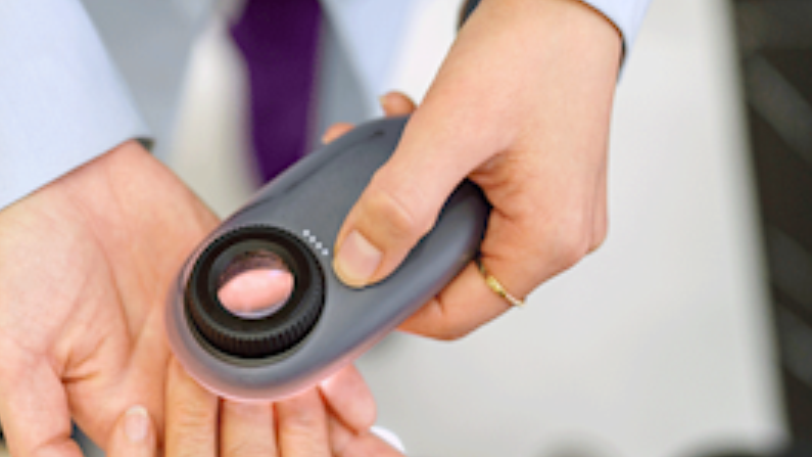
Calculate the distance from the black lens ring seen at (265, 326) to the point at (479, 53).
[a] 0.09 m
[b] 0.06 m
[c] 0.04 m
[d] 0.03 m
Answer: a
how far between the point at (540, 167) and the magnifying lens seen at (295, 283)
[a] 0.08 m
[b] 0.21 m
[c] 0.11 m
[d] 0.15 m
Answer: a
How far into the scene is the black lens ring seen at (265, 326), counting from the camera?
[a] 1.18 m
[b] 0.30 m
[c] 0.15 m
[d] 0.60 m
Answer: b
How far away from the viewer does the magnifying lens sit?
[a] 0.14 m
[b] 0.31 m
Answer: b
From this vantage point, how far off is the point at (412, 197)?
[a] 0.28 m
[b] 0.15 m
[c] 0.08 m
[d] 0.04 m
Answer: a
